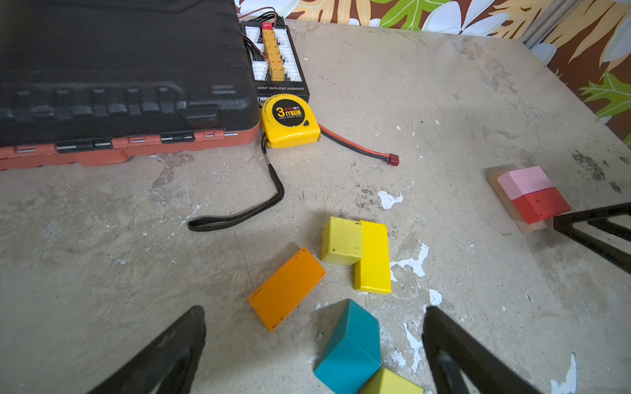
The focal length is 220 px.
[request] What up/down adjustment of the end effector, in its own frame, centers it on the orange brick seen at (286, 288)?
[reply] down by 49 mm
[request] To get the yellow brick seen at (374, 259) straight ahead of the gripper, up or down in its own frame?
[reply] down
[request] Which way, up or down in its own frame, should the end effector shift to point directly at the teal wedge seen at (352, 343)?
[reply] down
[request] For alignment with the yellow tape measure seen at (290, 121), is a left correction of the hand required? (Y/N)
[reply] Y
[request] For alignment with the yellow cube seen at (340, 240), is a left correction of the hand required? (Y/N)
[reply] N
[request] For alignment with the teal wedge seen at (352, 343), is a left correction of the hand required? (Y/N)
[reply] N
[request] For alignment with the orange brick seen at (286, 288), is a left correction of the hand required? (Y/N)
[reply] Y
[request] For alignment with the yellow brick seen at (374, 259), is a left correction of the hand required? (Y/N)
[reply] N
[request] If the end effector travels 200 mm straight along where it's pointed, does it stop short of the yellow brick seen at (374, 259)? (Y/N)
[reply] N
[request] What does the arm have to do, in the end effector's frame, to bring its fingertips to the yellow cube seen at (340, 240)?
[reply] right by 24 mm / down by 25 mm / forward by 84 mm
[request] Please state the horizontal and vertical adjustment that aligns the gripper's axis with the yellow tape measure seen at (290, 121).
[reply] left by 22 mm / up by 47 mm
